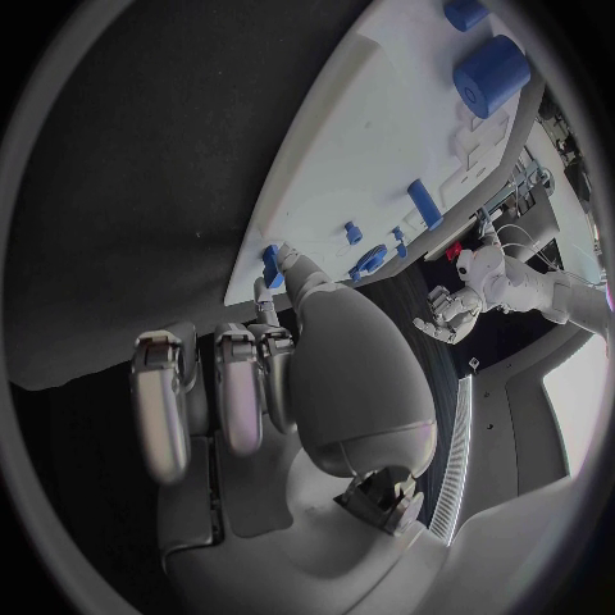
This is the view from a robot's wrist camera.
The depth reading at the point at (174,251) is 99mm.
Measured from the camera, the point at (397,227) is 232mm away.
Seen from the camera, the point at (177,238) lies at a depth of 92mm.
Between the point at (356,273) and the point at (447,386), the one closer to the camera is the point at (356,273).
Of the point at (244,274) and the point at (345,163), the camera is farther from the point at (244,274).
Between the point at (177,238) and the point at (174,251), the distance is 11mm.
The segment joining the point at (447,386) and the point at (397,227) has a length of 2377mm.
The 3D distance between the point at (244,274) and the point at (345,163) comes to 121mm.
